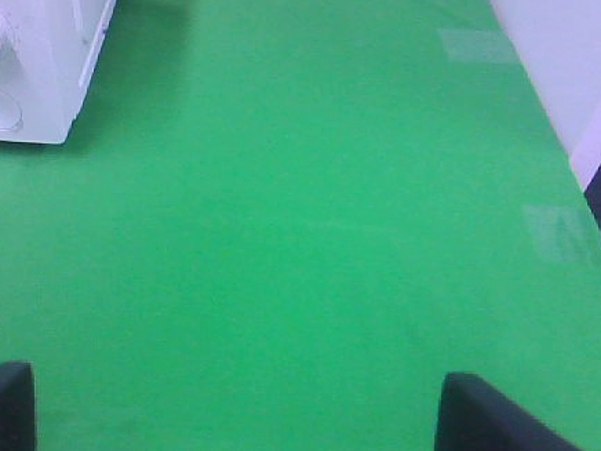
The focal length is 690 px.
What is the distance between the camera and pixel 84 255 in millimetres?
447

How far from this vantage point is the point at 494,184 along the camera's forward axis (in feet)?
1.792

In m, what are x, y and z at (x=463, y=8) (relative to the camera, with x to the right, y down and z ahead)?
(0.166, -0.222, 0.731)

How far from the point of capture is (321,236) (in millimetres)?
485

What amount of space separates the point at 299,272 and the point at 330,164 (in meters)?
0.114

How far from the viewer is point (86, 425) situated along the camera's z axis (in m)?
0.367

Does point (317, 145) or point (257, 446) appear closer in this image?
point (257, 446)

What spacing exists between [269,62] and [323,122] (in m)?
0.092

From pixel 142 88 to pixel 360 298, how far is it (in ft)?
0.886

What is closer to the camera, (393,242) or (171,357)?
(171,357)

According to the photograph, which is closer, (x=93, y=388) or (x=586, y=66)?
(x=93, y=388)

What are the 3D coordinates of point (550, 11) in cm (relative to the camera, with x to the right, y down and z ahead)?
(21.8, -18.7, 63.3)

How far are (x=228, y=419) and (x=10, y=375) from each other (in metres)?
0.290

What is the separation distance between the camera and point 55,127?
490 millimetres

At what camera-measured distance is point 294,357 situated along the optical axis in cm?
41.3

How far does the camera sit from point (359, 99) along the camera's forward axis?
1.980 ft

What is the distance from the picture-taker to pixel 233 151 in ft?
1.763
